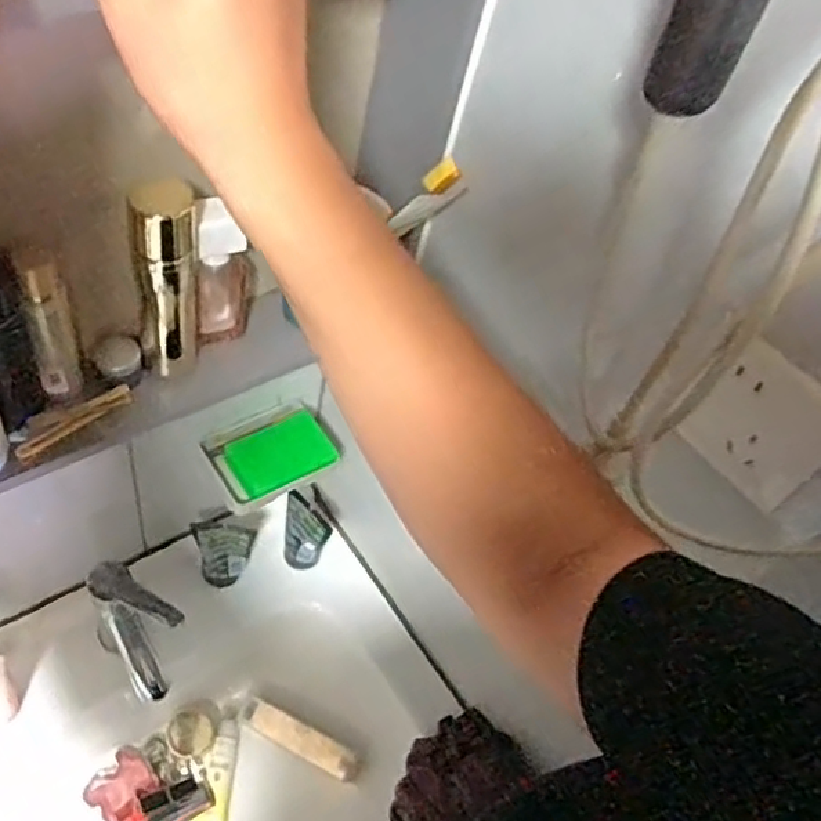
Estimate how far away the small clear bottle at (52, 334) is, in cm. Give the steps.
Endpoints: (33, 246), (69, 400)
Actual span ≈ 11.4 cm
Span in the image = √((69 - 33)² + (400 - 246)²) = 158 px
Focal length ≈ 800 px
Depth = focal length × actual span / span in the image = 800 × 11.4 / 158 = 57.7 cm
